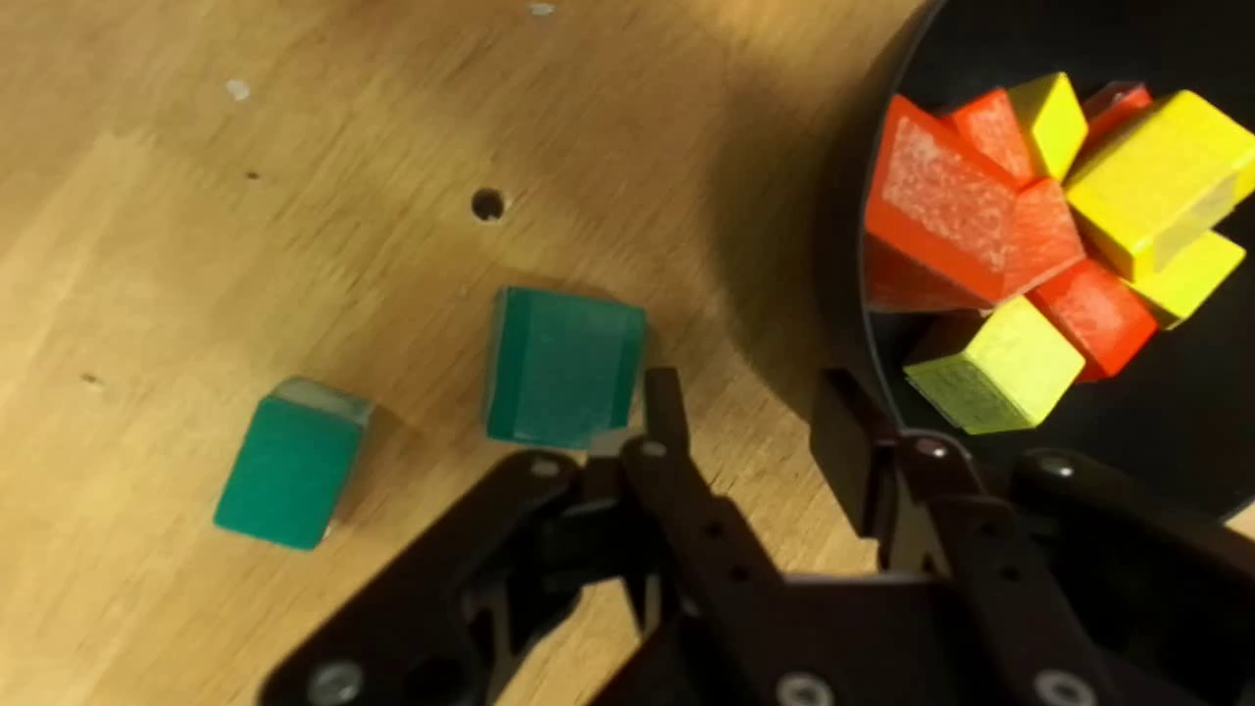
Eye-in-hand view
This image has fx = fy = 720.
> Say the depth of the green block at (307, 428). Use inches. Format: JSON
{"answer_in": 6.7}
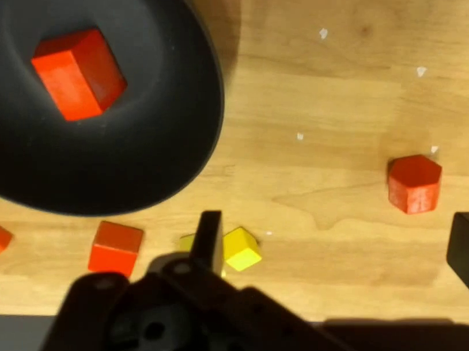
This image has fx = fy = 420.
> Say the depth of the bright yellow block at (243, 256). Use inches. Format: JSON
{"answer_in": 14.7}
